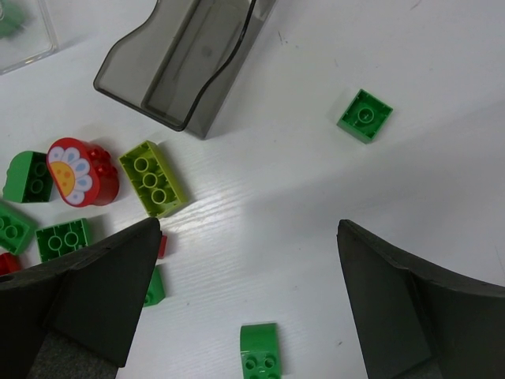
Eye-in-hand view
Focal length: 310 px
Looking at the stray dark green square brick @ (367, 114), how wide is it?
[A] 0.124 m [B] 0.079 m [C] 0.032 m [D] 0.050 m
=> C
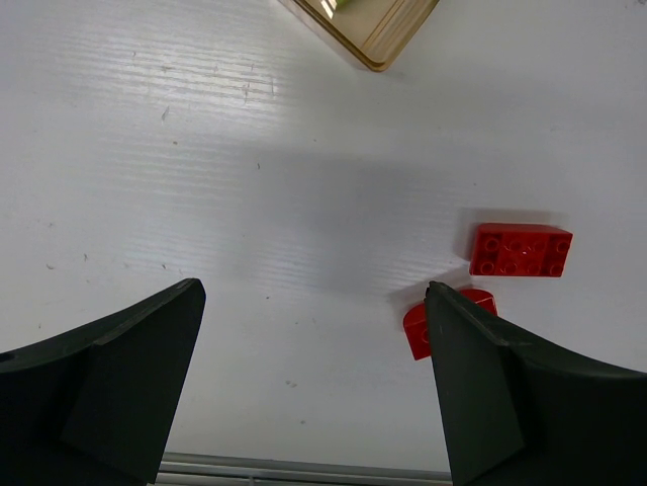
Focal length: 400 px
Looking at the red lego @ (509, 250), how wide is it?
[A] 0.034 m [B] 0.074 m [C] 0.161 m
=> A
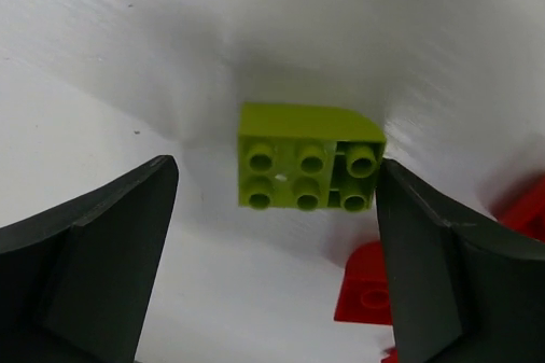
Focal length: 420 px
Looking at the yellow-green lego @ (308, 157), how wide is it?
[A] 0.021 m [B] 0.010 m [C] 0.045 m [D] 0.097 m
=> C
